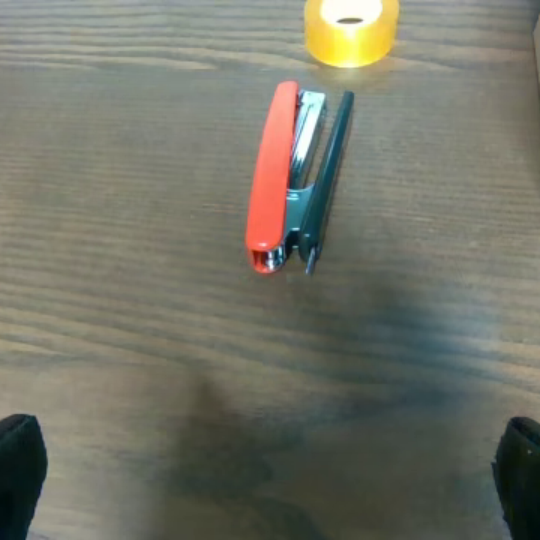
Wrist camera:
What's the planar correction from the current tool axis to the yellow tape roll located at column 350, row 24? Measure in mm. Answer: 45 mm to the right; 77 mm up
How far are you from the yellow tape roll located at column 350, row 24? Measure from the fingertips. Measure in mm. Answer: Approximately 234 mm
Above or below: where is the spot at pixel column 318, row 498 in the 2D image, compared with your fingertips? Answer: Below
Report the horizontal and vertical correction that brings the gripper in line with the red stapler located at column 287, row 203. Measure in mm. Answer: 9 mm to the right; 7 mm up
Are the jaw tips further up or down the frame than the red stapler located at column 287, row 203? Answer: Down
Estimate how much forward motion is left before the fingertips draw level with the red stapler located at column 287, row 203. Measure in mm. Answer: Approximately 127 mm
